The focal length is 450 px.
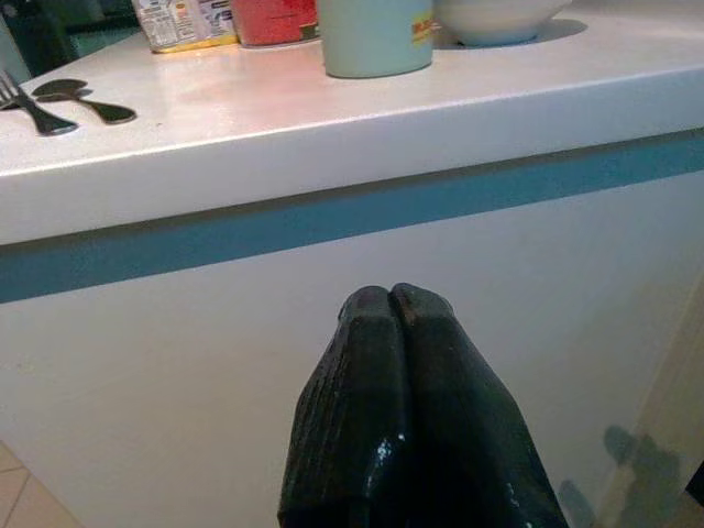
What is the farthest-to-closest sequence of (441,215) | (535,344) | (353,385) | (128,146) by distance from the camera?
(535,344)
(441,215)
(128,146)
(353,385)

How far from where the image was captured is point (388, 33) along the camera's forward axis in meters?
0.28

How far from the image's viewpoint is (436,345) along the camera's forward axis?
72 mm

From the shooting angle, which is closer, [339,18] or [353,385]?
[353,385]

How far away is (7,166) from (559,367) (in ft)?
1.36

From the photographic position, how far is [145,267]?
0.26 m

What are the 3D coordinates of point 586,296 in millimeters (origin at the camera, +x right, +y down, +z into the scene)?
(179, 25, 345)

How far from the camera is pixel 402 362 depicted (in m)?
0.07

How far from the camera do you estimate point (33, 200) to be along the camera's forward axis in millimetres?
211

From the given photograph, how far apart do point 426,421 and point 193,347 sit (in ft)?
0.88

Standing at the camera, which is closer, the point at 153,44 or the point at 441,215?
the point at 441,215

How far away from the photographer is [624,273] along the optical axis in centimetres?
33.9

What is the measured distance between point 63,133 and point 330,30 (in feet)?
0.58

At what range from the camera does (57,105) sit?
13.15 inches

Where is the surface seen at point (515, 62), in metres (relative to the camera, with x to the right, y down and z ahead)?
(0.107, -0.136, 0.299)

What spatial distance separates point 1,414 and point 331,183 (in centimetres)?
27.8

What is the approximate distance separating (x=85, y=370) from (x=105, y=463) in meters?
0.11

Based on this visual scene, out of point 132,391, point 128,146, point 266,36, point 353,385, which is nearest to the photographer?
point 353,385

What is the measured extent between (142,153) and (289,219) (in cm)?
8.2

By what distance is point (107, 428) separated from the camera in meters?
0.33

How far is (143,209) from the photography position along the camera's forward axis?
0.22m

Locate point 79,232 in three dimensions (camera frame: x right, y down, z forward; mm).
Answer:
(-145, -17, 234)

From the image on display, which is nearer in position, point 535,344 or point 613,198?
point 613,198
